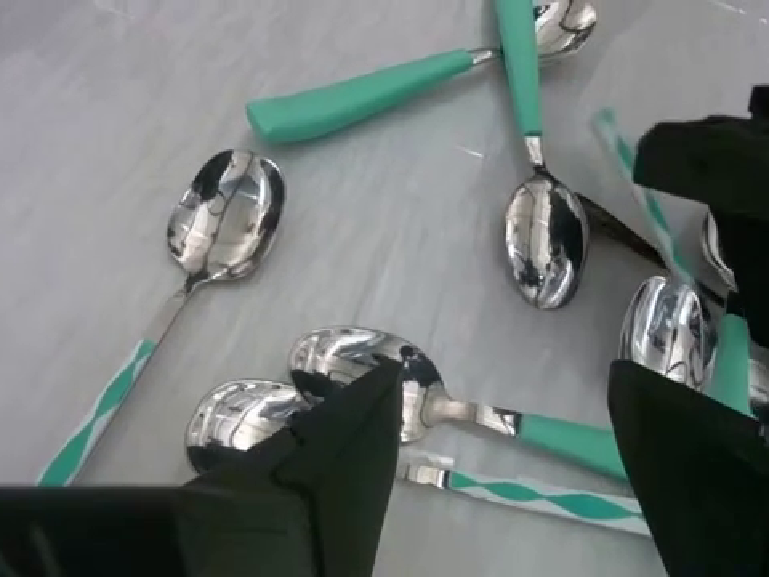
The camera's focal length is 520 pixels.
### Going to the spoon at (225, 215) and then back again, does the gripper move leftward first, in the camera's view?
yes

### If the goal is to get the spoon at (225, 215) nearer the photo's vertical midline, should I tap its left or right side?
left

